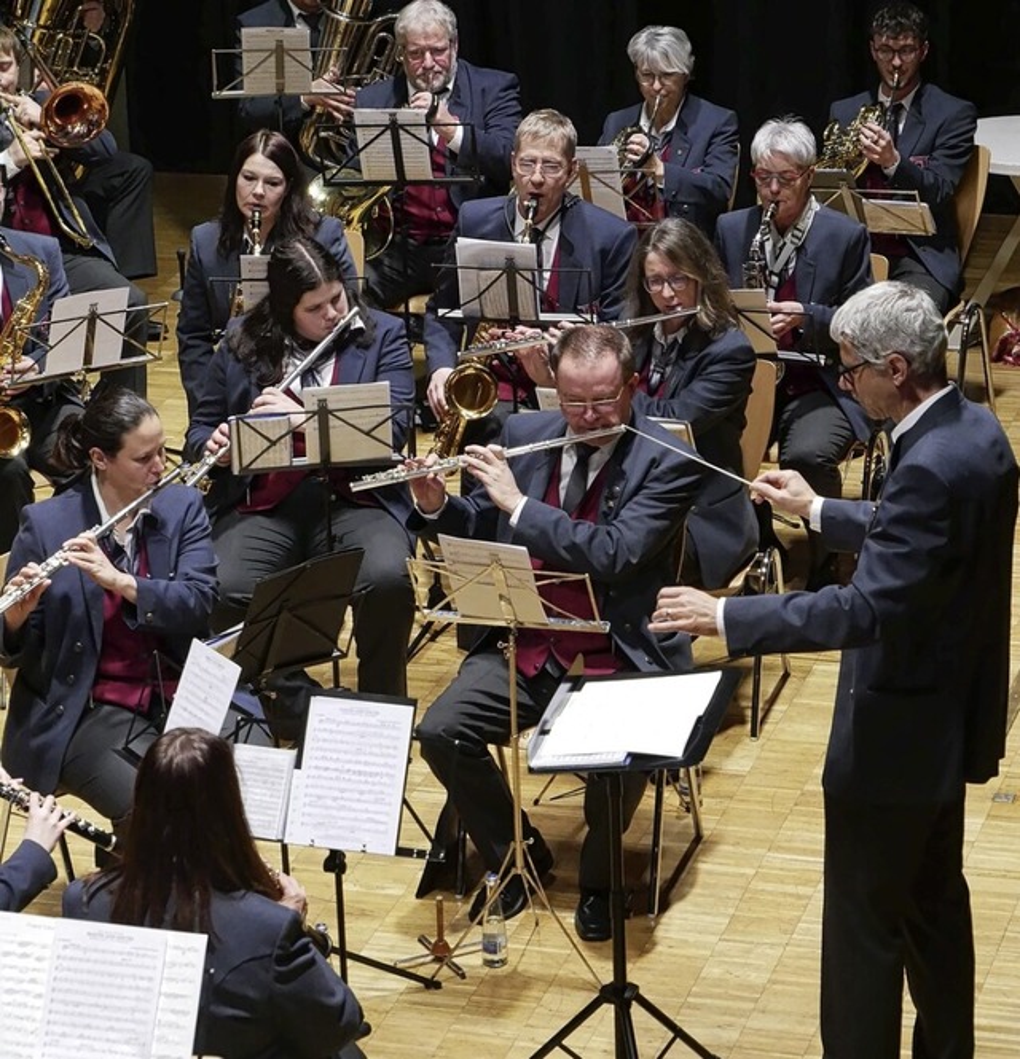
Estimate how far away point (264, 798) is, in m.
7.625
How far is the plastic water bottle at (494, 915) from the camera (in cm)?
900.0
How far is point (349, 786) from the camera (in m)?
7.703
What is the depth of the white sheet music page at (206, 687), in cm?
789.5
